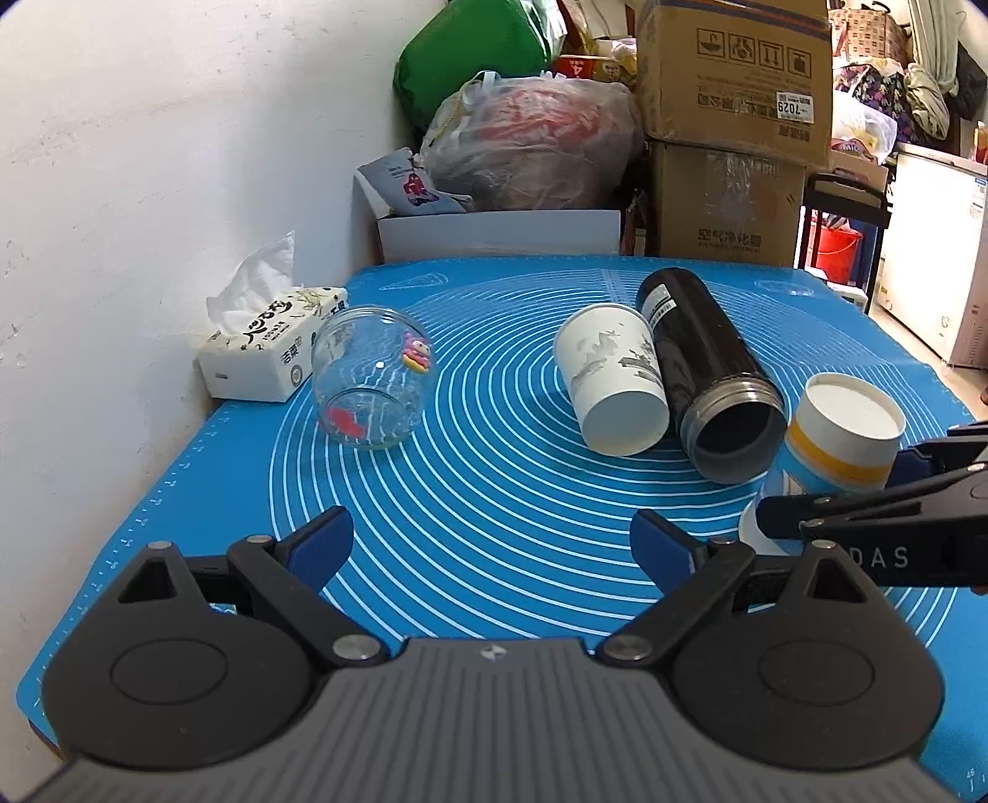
Question: Moving the tissue box @ (262, 364) horizontally to reach the white paper cup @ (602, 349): right or left?
Answer: Right.

Question: To get the tissue box @ (262, 364) over to the white box @ (530, 232), would it have to go right or left in the image?
Answer: Right.

Question: Does the white paper cup lie farther from the camera than the white box @ (530, 232), or closer to it?
Answer: Closer.

Question: For the tissue box @ (262, 364) to reach the white box @ (530, 232), which vertical direction in the image does it need to move?
Answer: Up.

Question: Is the tissue box @ (262, 364) farther from the camera or closer to it than the white box @ (530, 232)?
Answer: Closer.

Question: Does the white paper cup measure over 10 centimeters across? Reply YES or NO.
Answer: NO.

